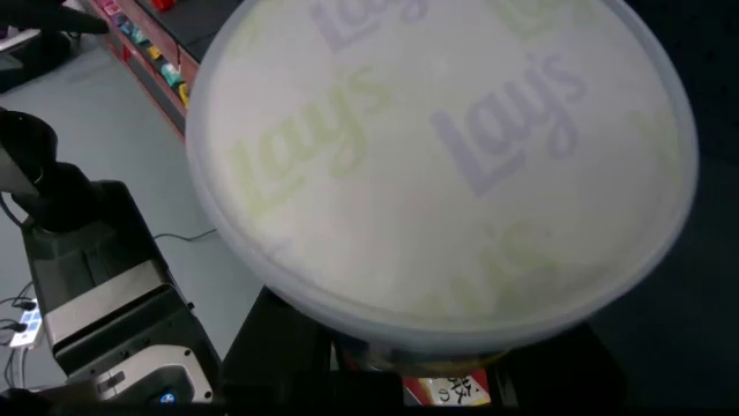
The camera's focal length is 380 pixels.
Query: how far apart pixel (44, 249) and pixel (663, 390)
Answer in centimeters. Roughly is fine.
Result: 69 cm
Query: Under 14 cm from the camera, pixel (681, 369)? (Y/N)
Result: N
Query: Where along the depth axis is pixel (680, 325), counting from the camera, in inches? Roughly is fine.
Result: 11 in
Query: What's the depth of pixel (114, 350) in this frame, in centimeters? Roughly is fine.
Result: 47 cm
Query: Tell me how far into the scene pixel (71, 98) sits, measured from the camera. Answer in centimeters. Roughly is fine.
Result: 217 cm
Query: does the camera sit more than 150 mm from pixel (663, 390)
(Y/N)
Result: Y
